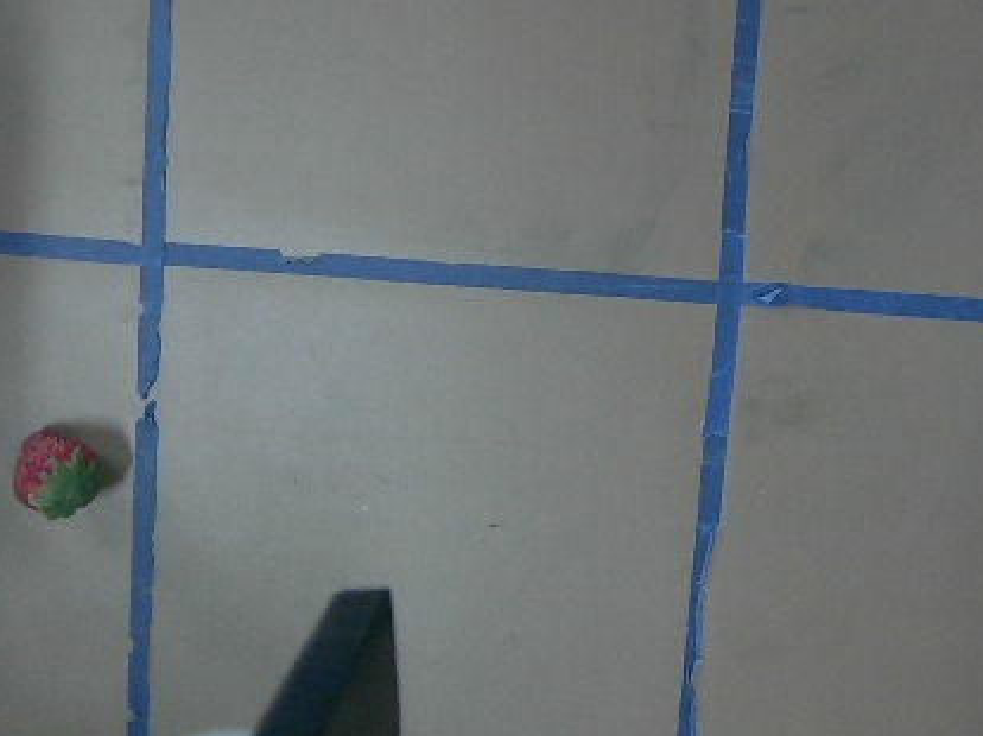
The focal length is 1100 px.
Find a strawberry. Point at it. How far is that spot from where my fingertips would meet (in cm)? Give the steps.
Where the fingertips would meet: pixel (723, 609), depth ≈ 16.0 cm
Strawberry: pixel (58, 471), depth ≈ 45.2 cm
Forward = object depth - fingertip depth = 45.2 - 16.0 = 29.2 cm
Right of the fingertips ≈ -25.1 cm
Down from the fingertips ≈ 4.9 cm
Distance = sqrt(forward^2 + right^2 + down^2) = sqrt(29.2^2 + (-25.1)^2 + 4.9^2) = 38.8 cm
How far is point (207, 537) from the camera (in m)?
0.478
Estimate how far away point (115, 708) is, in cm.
48.7
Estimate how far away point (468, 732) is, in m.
0.487
